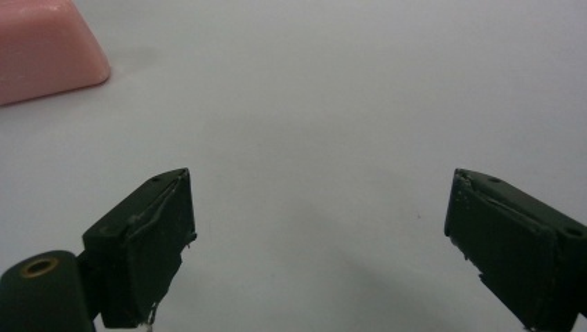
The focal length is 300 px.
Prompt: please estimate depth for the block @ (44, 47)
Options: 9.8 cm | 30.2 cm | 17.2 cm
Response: 17.2 cm

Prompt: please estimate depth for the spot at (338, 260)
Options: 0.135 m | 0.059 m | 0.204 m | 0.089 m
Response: 0.135 m

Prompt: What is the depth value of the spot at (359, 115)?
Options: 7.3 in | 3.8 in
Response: 7.3 in

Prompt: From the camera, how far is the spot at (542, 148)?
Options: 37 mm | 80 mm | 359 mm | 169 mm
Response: 169 mm

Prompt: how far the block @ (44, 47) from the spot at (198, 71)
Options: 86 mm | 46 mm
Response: 86 mm

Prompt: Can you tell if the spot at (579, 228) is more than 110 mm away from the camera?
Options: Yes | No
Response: No

